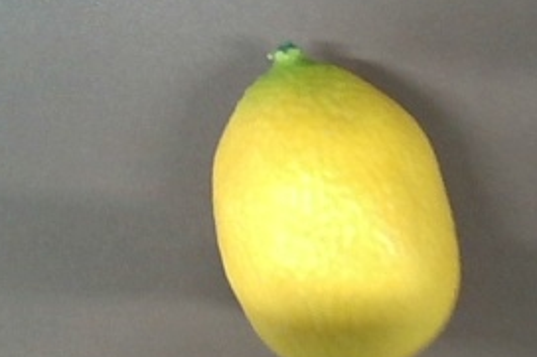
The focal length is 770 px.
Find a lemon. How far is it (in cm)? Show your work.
Position in the image: (338, 223)
Opposite edges: (218, 242), (444, 186)
Size in the image = sqrt((444 - 218)^2 + (242 - 186)^2) = 233 px
Actual size ≈ 6.0 cm
Distance = focal length * actual size / size in the image = 770 * 6.0 / 233 = 19.8 cm
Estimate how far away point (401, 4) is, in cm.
22.4
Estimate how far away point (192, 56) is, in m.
0.23
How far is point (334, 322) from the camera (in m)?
0.19
